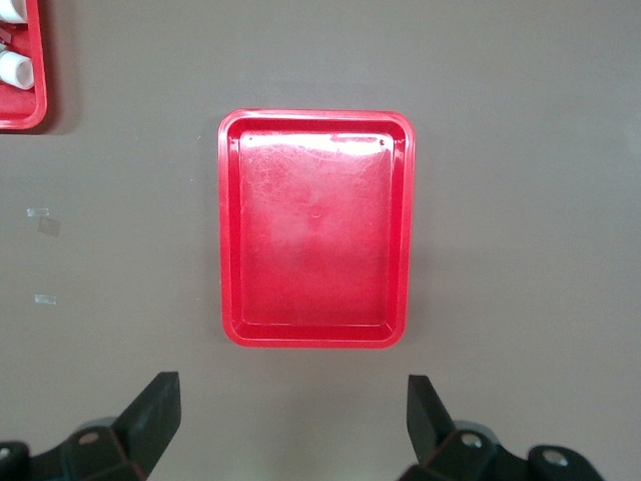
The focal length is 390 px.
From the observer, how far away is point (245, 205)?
0.555m

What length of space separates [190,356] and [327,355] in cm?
20.9

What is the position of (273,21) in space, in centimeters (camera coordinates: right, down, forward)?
(-6.6, -29.7, 51.8)

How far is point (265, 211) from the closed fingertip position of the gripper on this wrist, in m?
0.412

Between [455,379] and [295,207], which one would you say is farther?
[455,379]

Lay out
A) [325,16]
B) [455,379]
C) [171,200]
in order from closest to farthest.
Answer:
[325,16]
[171,200]
[455,379]

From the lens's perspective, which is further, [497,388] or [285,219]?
[497,388]

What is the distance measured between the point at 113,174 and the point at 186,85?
6.46 inches

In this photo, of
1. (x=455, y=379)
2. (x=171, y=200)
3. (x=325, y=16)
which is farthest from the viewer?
(x=455, y=379)

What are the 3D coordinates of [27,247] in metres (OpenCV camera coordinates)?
(-0.435, 0.007, 0.565)

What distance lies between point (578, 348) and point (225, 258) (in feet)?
1.806

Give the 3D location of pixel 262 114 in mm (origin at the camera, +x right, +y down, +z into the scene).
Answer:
(-80, -170, 515)

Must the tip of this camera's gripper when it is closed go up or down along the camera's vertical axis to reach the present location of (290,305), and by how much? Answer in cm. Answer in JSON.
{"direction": "down", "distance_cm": 3.4}

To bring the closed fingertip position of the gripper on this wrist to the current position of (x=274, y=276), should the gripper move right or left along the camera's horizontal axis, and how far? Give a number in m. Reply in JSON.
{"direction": "left", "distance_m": 0.060}

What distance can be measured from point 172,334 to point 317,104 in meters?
0.401

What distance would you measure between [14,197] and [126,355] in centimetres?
28.0

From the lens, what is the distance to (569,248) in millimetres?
568

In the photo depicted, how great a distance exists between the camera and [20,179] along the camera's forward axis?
1.803 ft

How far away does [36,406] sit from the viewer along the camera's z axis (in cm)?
60.4

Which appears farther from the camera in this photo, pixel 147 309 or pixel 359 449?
pixel 359 449

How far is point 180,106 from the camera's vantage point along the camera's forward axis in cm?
53.5

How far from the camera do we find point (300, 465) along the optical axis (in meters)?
0.622

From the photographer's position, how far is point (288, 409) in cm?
60.7

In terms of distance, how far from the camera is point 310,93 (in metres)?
0.533

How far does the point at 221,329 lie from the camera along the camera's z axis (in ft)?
1.923

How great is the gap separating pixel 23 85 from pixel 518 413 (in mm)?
856

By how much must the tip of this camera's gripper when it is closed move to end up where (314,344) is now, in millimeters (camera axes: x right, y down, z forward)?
(-1, 88, 395)
